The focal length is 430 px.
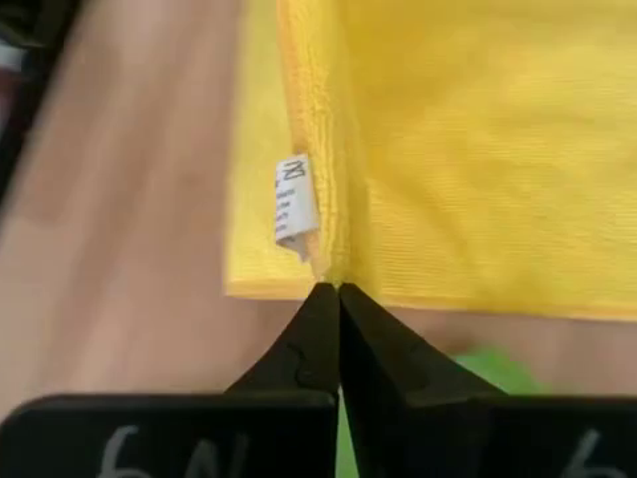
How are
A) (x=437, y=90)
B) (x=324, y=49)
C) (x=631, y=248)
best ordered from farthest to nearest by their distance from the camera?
1. (x=437, y=90)
2. (x=631, y=248)
3. (x=324, y=49)

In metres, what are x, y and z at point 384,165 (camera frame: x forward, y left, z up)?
(0.224, -0.033, 0.037)

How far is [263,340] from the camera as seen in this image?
22.4 centimetres

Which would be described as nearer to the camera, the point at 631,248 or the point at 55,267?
the point at 631,248

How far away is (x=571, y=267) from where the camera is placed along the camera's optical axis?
20.1 cm

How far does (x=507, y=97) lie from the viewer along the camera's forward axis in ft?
0.71

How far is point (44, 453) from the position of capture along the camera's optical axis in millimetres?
35

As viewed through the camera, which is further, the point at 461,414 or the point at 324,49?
the point at 324,49

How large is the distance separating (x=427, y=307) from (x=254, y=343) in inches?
3.51

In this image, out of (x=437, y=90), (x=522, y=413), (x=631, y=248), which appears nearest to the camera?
(x=522, y=413)

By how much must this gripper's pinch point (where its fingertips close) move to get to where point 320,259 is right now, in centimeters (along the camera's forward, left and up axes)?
(1.1, 0.4, 1.3)

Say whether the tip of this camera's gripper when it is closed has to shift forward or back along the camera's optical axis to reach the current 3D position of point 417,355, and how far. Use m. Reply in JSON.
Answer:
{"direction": "back", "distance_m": 0.037}

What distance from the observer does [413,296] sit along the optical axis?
0.692 feet

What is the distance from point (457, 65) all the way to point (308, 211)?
0.484ft

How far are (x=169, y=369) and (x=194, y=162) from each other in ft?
0.38

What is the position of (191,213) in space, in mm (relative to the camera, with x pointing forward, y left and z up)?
(243, 72, 15)

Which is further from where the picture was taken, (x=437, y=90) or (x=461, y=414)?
(x=437, y=90)

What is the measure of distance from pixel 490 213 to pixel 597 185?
0.157 feet

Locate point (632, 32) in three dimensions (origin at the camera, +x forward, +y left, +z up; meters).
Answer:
(0.213, -0.148, 0.098)

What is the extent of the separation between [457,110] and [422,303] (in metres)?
0.10

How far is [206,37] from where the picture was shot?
0.850ft

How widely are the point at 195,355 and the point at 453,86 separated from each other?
193 millimetres

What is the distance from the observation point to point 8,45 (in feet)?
0.89

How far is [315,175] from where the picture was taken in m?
0.13

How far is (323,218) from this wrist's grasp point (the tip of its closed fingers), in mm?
29

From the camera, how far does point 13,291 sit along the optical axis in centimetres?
25.8

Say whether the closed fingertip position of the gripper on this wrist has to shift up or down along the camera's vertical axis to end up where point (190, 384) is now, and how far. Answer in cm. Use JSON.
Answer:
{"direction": "down", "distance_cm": 5.9}
